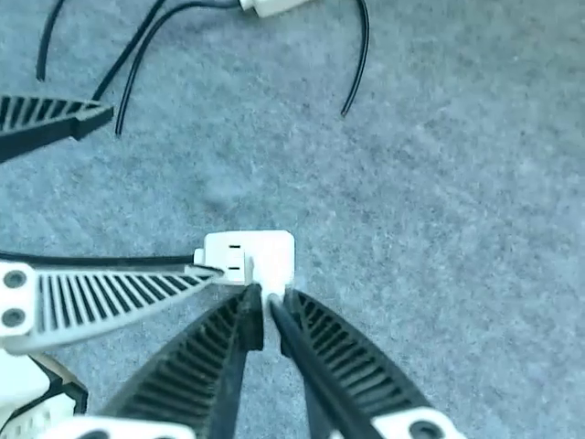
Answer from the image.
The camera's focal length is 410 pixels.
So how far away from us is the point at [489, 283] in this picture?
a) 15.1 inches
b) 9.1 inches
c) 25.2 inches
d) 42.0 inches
b
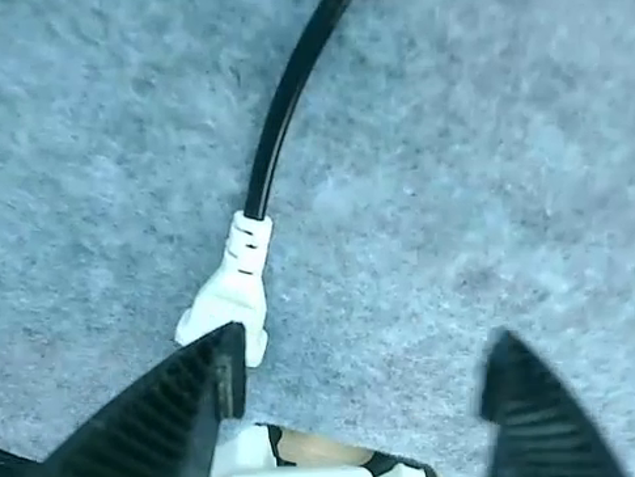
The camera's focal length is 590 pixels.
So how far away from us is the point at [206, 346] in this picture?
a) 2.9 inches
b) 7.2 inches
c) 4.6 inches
c
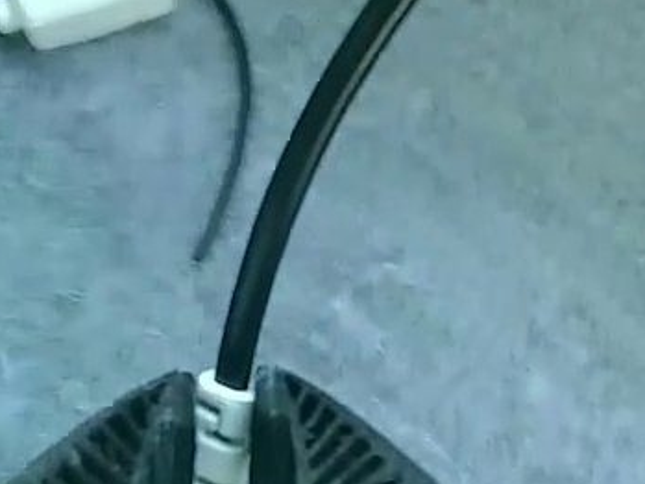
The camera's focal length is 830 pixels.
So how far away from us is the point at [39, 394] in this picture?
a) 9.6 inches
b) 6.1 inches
a
